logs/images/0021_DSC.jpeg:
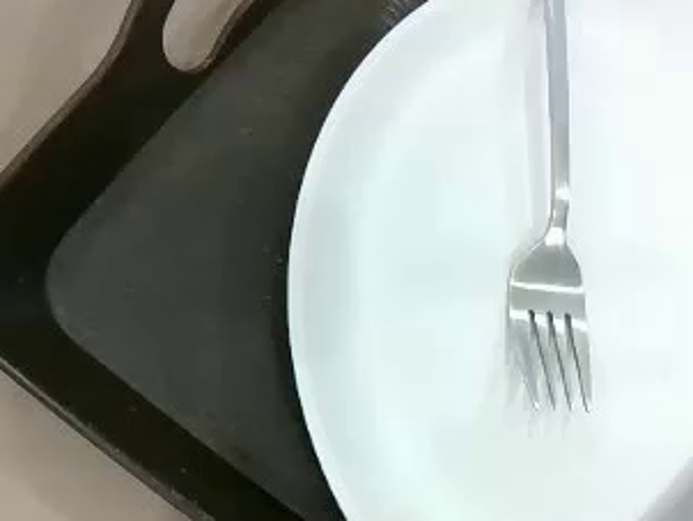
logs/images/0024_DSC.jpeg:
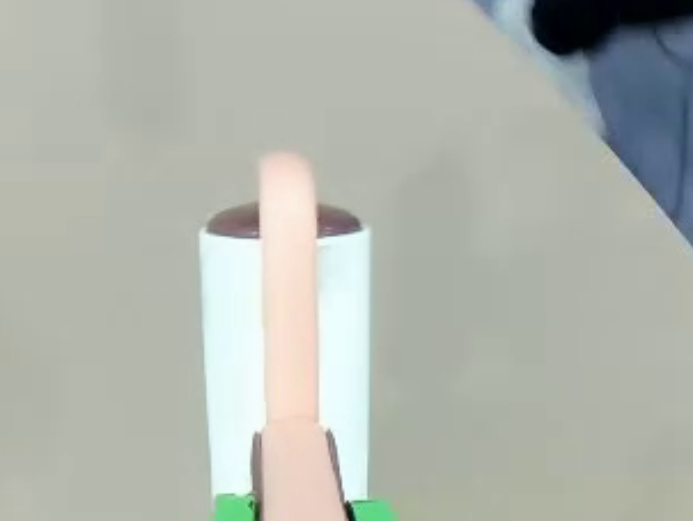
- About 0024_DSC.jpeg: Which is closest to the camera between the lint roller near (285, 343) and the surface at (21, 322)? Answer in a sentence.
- It's the lint roller near (285, 343).
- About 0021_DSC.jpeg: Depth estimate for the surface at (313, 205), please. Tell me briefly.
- About 24.1 centimetres.
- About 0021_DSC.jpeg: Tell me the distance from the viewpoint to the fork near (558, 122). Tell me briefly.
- 27.3 centimetres, roughly.
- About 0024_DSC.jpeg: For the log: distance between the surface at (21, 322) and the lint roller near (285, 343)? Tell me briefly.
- Around 29.9 centimetres, point to point.
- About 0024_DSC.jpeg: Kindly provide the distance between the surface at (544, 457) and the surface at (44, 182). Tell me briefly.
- About 33.3 centimetres, straight-line.
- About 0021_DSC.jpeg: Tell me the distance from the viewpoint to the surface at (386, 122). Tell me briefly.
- Maybe 25.7 centimetres.
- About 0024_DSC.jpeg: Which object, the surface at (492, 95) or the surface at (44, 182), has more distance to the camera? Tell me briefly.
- Probably the surface at (492, 95).
